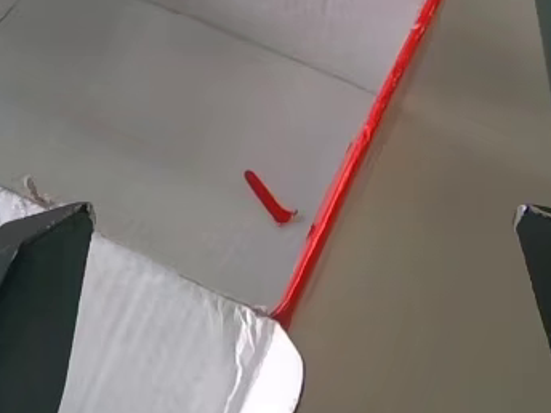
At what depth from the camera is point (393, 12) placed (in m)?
0.238

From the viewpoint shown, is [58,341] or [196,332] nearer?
[58,341]

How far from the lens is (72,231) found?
93mm

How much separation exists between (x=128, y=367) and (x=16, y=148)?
0.145 meters

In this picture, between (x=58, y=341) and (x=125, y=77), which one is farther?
(x=125, y=77)

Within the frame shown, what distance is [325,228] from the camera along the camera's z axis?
0.199m

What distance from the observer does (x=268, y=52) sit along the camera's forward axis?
0.964 ft

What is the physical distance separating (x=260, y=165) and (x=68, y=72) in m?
0.099

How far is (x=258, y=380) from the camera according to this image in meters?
0.152

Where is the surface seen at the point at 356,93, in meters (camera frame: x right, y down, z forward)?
(0.036, -0.051, 0.286)

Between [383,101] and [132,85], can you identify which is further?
[132,85]

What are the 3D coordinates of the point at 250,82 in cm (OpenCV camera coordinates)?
(-1.1, -5.6, 28.5)

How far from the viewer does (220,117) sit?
27.6cm

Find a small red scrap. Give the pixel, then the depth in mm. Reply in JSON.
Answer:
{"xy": [269, 196], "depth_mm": 262}

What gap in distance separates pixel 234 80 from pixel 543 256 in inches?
8.18

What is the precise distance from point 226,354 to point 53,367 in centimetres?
7.3

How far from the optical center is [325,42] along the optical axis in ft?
0.892

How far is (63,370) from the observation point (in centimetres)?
8.7
